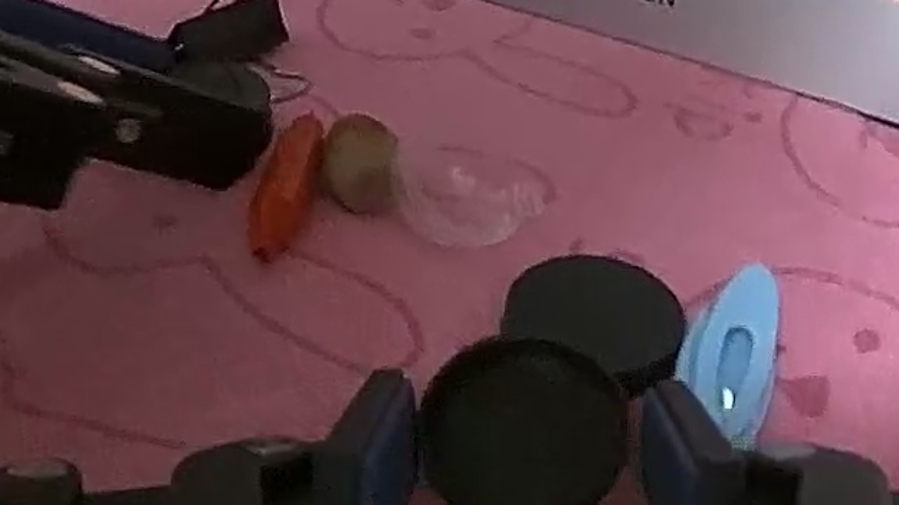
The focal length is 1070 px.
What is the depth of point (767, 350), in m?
0.184
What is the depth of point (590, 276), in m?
0.203
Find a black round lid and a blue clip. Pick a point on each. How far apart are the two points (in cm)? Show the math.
Black round lid: pixel (521, 430), depth: about 15.2 cm
Blue clip: pixel (732, 356), depth: about 18.4 cm
Difference in the image plane: about 3.7 cm
Depth difference = 18.4 - 15.2 = 3.2 cm
Total distance = sqrt(difference in the image plane^2 + depth difference^2) = sqrt(3.7^2 + 3.2^2) = 4.9 cm
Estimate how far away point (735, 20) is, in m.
0.290
